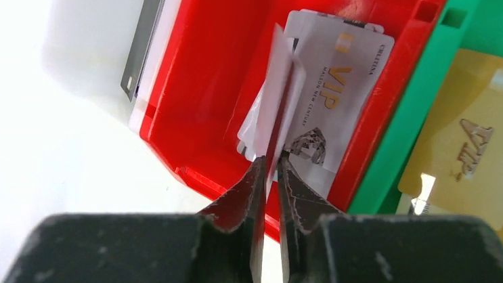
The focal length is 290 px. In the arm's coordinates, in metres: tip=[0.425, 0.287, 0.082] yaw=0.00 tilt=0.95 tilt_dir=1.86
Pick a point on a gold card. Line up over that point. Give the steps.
Gold card: at (497, 105)
Where the gripper would land: (272, 162)
Error right in the picture ≈ 0.108 m
Error up in the picture ≈ 0.030 m
Picture right, in the arm's axes = (cos(yaw), sin(yaw)) = (cos(0.00), sin(0.00)) = (1.000, 0.000)
Picture up, in the arm's axes = (-sin(yaw), cos(yaw)) = (0.000, 1.000)
Move = error right * picture right + error up * picture up = 0.108 * (1.000, 0.000) + 0.030 * (0.000, 1.000) = (0.108, 0.030) m
New position = tip + move = (0.425, 0.287) + (0.108, 0.030) = (0.533, 0.317) m
Distance to move = sqrt(0.108^2 + 0.030^2) = 0.112 m
Already lined up (within 0.02 m)? 0.112 >= 0.02, so no
